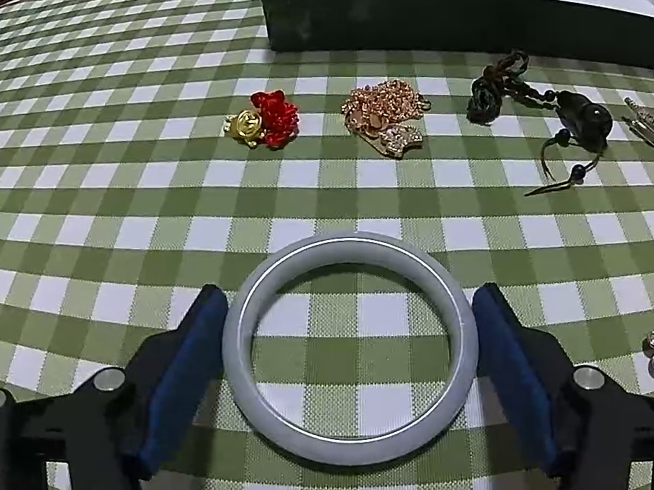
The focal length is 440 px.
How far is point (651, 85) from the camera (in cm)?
21.3
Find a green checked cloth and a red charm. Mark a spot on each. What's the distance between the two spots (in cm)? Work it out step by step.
Green checked cloth: pixel (35, 197), depth ≈ 15.2 cm
Red charm: pixel (279, 114), depth ≈ 17.0 cm
Difference across the image ≈ 11.3 cm
Depth difference = 17.0 - 15.2 = 1.8 cm
Total distance = sqrt(difference across the image^2 + depth difference^2) = sqrt(11.3^2 + 1.8^2) = 11.4 cm
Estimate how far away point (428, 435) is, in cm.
9.3
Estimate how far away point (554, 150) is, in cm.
17.1
